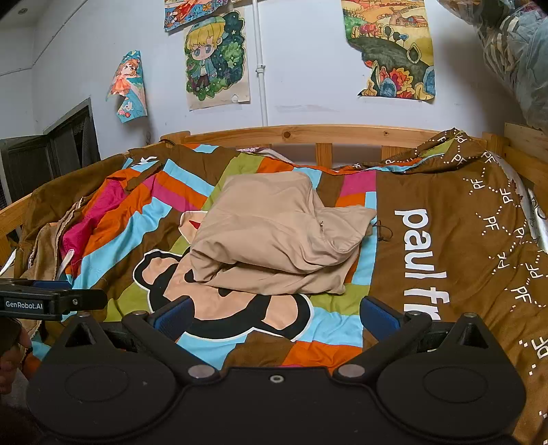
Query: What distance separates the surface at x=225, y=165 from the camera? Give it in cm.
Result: The surface at x=225, y=165 lies at roughly 66.0 cm from the camera.
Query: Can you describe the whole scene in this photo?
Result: A brown cover with colourful stripes, lettering and a cartoon-like design is spread out in front of a wooden rail, with a crumpled beige cloth lying on top. Bright illustrated pictures hang on the pale wall behind it. Black gripper parts with blue-edged pads reach in from the bottom of the view.
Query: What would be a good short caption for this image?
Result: A robot gripper faces a crumpled beige cloth on a colourful striped cover.
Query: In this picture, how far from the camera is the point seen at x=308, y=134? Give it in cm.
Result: Seen from the camera, the point seen at x=308, y=134 lies at a depth of 68.6 cm.
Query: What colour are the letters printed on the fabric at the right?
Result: White
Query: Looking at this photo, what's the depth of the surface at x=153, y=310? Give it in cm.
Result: The depth at the surface at x=153, y=310 is 35.3 cm.
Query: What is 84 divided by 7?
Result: 12
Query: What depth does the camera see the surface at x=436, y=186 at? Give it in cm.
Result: Looking through the camera, the surface at x=436, y=186 is about 47.3 cm away.
